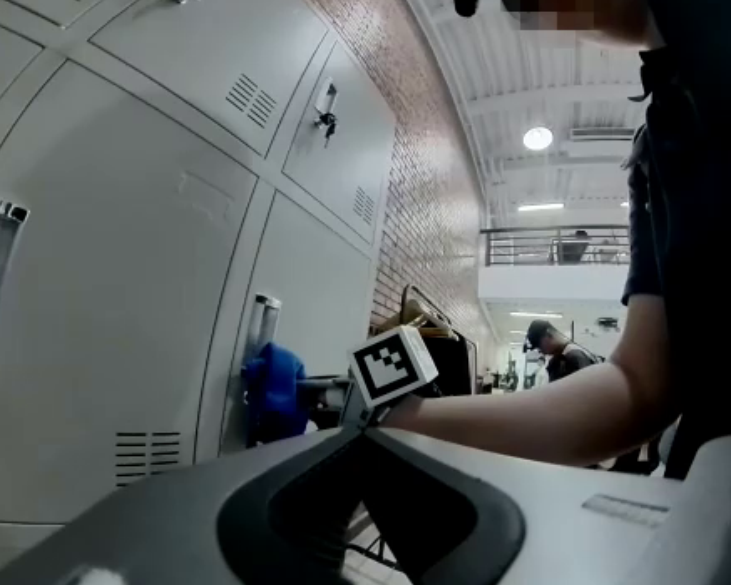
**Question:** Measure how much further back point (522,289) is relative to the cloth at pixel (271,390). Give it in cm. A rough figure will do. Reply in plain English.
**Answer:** The depth gap between the cloth at pixel (271,390) and the farther point (522,289) is 384 cm.

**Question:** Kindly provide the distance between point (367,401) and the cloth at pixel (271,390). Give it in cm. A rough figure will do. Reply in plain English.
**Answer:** distance from point (367,401) to the cloth at pixel (271,390) is roughly 11 cm

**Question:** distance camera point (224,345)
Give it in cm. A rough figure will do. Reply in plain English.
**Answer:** The depth of point (224,345) is 26 cm.

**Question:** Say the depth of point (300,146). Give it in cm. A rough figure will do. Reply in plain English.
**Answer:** The distance from the camera to point (300,146) is 36 cm.

